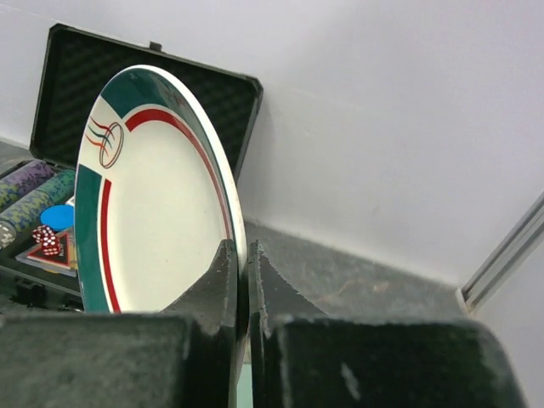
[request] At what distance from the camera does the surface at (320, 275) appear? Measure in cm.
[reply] Roughly 58.9cm.
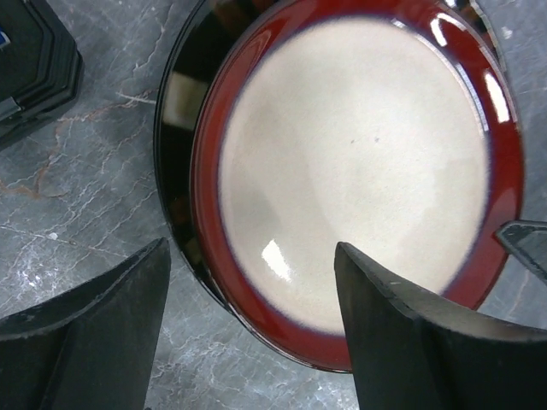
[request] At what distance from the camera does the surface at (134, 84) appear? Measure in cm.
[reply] Roughly 17.9cm.
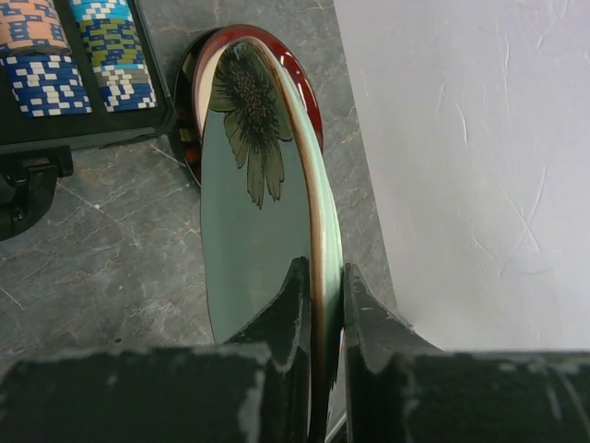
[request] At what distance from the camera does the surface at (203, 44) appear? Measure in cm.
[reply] Roughly 39.1cm.
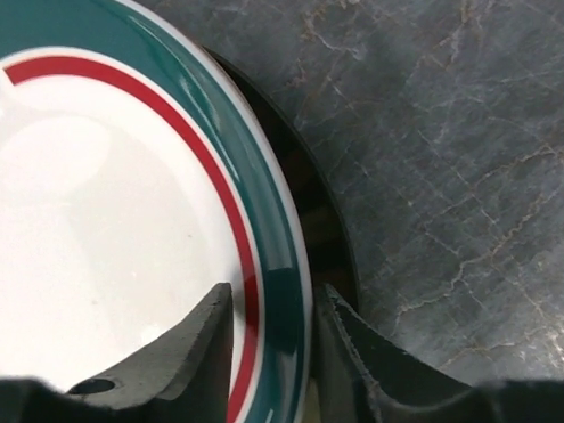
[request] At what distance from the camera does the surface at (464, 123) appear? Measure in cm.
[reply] Roughly 16.6cm.
